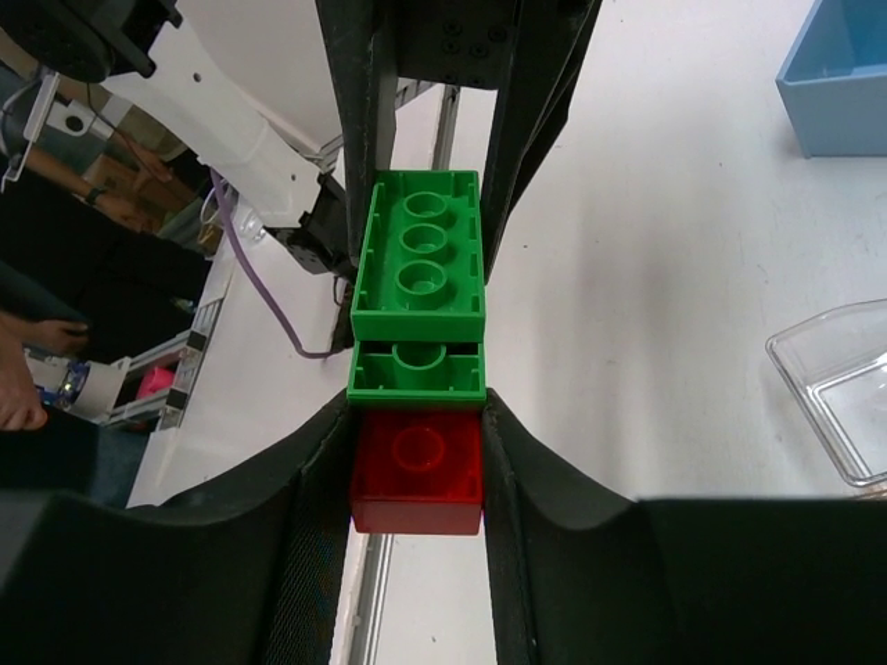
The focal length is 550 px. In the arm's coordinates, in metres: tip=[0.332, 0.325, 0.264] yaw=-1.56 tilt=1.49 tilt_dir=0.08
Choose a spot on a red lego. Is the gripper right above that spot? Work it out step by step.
Red lego: pixel (417, 484)
Going straight down, the gripper lands at: (420, 400)
Error right in the image ≈ 0.008 m
Error up in the image ≈ -0.027 m
Image right, in the arm's axes = (cos(yaw), sin(yaw)) = (cos(-1.56), sin(-1.56)) = (0.011, -1.000)
Image up, in the arm's axes = (-sin(yaw), cos(yaw)) = (1.000, 0.011)
Move = error right × image right + error up × image up = 0.008 × (0.011, -1.000) + (-0.027) × (1.000, 0.011) = (-0.027, -0.008) m
New position = tip + move = (0.332, 0.325) + (-0.027, -0.008) = (0.305, 0.317) m
Length of the move = √((-0.027)² + (-0.008)²) = 0.028 m
Lined up (within 0.02 m)? 0.028 ≥ 0.02, so no
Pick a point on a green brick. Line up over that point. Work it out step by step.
Green brick: pixel (420, 277)
Going straight down, the gripper lands at: (420, 400)
Error right in the image ≈ 0.016 m
Error up in the image ≈ 0.023 m
Image right, in the arm's axes = (cos(yaw), sin(yaw)) = (cos(-1.56), sin(-1.56)) = (0.011, -1.000)
Image up, in the arm's axes = (-sin(yaw), cos(yaw)) = (1.000, 0.011)
Move = error right × image right + error up × image up = 0.016 × (0.011, -1.000) + 0.023 × (1.000, 0.011) = (0.023, -0.016) m
New position = tip + move = (0.332, 0.325) + (0.023, -0.016) = (0.355, 0.309) m
Length of the move = √(0.023² + (-0.016)²) = 0.028 m
Lined up to begin with (within 0.02 m)? 0.028 ≥ 0.02, so no
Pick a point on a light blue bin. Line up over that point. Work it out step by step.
Light blue bin: pixel (833, 96)
Going straight down, the gripper lands at: (420, 400)
Error right in the image ≈ 0.146 m
Error up in the image ≈ 0.221 m
Image right, in the arm's axes = (cos(yaw), sin(yaw)) = (cos(-1.56), sin(-1.56)) = (0.011, -1.000)
Image up, in the arm's axes = (-sin(yaw), cos(yaw)) = (1.000, 0.011)
Move = error right × image right + error up × image up = 0.146 × (0.011, -1.000) + 0.221 × (1.000, 0.011) = (0.223, -0.144) m
New position = tip + move = (0.332, 0.325) + (0.223, -0.144) = (0.555, 0.181) m
Length of the move = √(0.223² + (-0.144)²) = 0.265 m
Lined up to begin with (within 0.02 m)? 0.265 ≥ 0.02, so no
